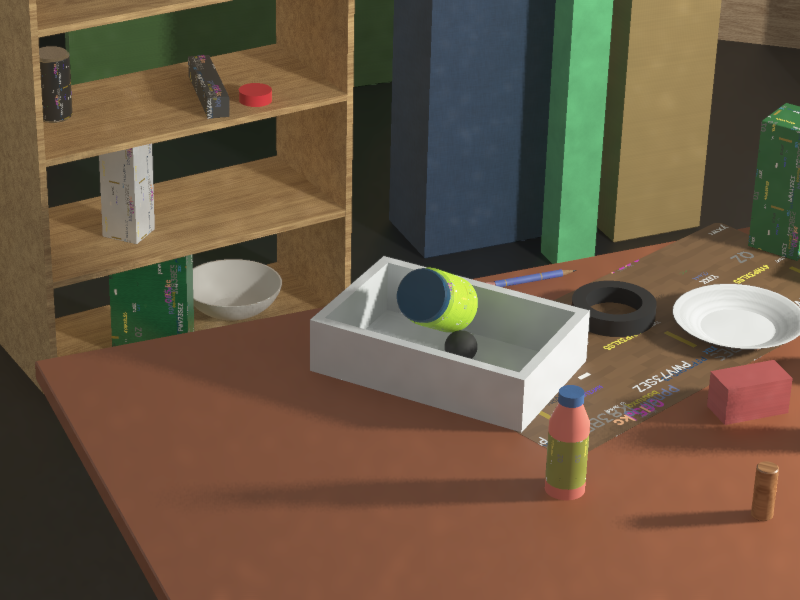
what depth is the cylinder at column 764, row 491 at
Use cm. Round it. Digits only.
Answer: 257
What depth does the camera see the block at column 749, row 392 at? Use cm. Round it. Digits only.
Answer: 276
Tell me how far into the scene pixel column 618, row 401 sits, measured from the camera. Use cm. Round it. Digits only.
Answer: 282
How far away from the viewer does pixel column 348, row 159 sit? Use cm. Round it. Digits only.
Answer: 415
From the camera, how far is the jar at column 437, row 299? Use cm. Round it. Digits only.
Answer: 279
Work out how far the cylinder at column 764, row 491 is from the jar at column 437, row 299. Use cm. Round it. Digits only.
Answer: 49
